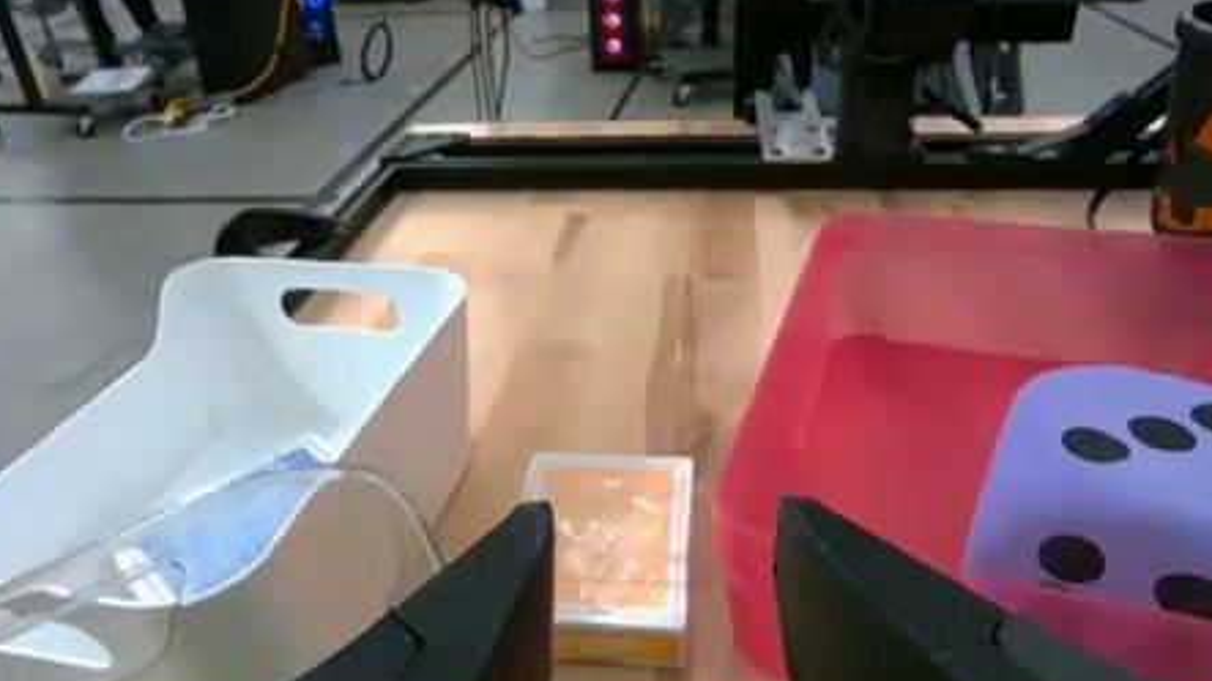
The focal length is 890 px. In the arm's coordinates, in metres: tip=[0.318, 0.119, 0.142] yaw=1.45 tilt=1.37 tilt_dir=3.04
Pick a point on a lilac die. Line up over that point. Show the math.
Lilac die: pixel (1155, 490)
Where the gripper would land: below the image
Gap right in the image ≈ 0.132 m
Gap up in the image ≈ 0.099 m
Image right, in the arm's axes = (cos(yaw), sin(yaw)) = (cos(1.45), sin(1.45)) = (0.121, 0.993)
Image up, in the arm's axes = (-sin(yaw), cos(yaw)) = (-0.993, 0.121)
Move = gap right × image right + gap up × image up = 0.132 × (0.121, 0.993) + 0.099 × (-0.993, 0.121) = (-0.082, 0.143) m
Target = tip + move = (0.318, 0.119) + (-0.082, 0.143) = (0.236, 0.262) m
Length of the move = √((-0.082)² + 0.143²) = 0.165 m
Lined up to begin with (within 0.02 m)? 0.165 ≥ 0.02, so no
